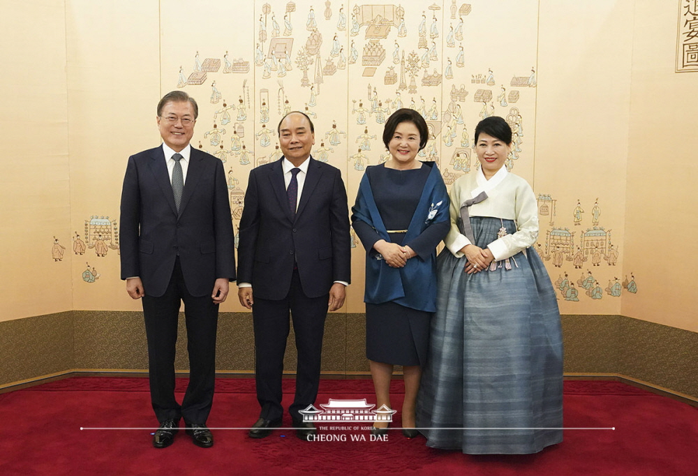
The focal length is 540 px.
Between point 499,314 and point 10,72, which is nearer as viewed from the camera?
point 499,314

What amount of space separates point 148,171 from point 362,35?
1.88 metres

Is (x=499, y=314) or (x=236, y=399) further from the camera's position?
(x=236, y=399)

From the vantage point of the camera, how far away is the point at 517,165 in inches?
156

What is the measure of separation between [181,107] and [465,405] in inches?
85.2

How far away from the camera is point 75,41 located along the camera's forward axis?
12.7 ft

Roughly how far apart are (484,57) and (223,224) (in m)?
2.27

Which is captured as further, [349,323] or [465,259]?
[349,323]

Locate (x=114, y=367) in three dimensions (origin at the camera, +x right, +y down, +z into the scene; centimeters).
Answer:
(-177, 97, 404)

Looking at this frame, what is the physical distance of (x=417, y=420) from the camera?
10.1ft

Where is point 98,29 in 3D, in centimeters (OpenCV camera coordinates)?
(-180, -150, 386)

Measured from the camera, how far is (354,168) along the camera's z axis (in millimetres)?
3955

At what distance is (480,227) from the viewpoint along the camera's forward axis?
2.89 m

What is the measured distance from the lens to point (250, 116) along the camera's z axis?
3920mm

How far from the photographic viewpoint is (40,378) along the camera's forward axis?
12.7 ft

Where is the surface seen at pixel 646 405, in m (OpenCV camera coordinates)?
(1.98, 1.12, 3.57)

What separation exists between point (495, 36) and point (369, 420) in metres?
2.79

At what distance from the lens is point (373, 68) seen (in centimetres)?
388

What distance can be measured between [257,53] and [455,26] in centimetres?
144

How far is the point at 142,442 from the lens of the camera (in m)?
2.94

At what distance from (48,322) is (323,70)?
271cm
